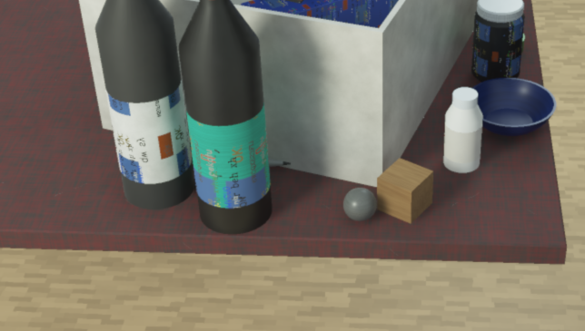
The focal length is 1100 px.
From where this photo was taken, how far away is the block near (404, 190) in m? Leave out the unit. 1.28
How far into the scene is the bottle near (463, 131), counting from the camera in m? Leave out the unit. 1.34
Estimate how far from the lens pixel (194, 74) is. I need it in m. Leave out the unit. 1.18
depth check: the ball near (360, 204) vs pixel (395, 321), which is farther pixel (395, 321)
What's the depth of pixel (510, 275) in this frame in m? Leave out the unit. 2.44
